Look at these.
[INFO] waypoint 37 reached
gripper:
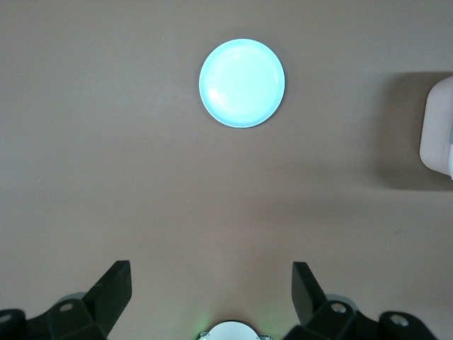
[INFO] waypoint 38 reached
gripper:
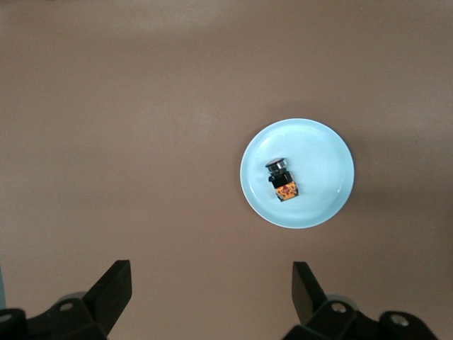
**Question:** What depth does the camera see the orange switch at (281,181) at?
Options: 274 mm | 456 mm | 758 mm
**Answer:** 456 mm

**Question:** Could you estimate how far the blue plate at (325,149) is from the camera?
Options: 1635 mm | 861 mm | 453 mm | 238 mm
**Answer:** 453 mm

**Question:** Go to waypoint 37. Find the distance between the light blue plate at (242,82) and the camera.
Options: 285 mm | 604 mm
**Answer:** 604 mm

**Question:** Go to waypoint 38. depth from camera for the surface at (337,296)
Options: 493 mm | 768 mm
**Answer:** 493 mm

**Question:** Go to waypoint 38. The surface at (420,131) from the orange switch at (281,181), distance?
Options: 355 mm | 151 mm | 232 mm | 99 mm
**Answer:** 232 mm

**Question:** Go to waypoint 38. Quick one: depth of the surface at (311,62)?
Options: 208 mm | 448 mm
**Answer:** 448 mm

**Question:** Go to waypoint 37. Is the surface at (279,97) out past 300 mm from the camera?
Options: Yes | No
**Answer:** Yes

